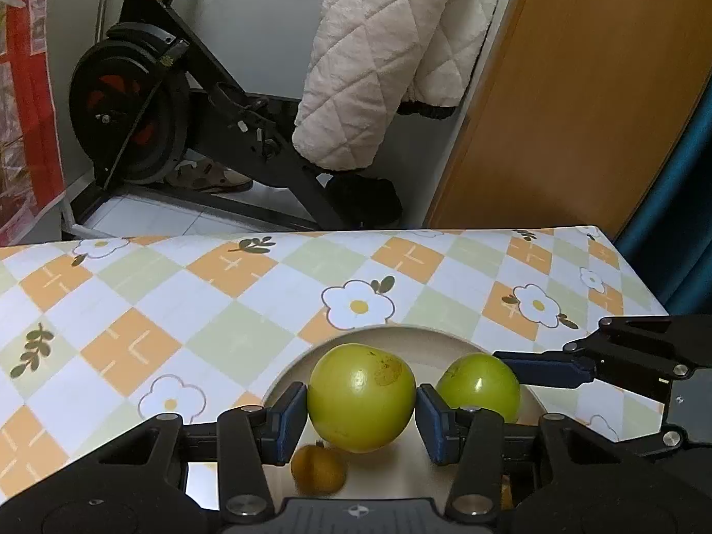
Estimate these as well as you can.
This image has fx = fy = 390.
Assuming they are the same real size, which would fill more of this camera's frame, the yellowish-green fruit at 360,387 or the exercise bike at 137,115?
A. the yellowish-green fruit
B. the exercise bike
A. the yellowish-green fruit
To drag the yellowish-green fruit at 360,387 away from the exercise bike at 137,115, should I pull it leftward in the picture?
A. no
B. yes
A. no
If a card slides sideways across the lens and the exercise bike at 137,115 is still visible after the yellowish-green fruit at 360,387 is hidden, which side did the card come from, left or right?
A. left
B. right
B. right
